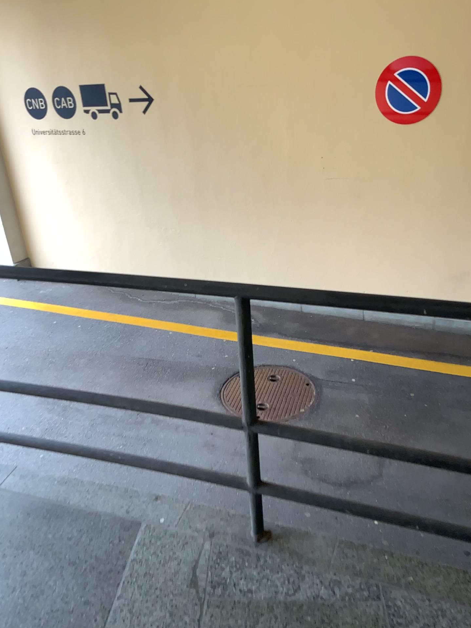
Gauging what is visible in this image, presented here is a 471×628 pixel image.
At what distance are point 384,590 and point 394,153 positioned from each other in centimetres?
359

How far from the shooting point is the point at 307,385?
4.16 metres

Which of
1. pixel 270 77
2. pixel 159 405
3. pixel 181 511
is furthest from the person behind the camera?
pixel 270 77

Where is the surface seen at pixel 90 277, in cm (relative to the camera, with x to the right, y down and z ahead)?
(-44, -11, 158)

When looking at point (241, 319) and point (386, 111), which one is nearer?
point (241, 319)

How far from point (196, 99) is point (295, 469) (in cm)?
350

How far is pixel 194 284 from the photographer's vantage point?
1411 mm

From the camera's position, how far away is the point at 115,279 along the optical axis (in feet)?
4.99

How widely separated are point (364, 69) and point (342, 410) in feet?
8.76

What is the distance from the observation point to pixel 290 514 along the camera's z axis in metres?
2.54

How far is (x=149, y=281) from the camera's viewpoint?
4.85 feet

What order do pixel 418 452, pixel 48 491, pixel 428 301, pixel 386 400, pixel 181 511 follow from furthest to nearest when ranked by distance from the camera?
pixel 386 400 > pixel 48 491 > pixel 181 511 > pixel 418 452 > pixel 428 301

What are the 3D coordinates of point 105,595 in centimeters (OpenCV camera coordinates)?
(-40, 87, 161)

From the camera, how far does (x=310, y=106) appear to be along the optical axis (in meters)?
4.43

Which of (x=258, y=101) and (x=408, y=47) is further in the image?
(x=258, y=101)

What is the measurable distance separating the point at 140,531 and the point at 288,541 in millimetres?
517

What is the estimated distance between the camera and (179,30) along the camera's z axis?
15.2ft

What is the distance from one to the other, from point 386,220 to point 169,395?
2.41 m

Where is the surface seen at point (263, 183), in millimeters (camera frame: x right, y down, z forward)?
(264, -1243, 4946)

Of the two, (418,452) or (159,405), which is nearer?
(418,452)

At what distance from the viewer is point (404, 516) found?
1.51m

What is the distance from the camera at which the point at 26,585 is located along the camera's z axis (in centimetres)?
167

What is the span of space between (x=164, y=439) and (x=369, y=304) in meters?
2.49
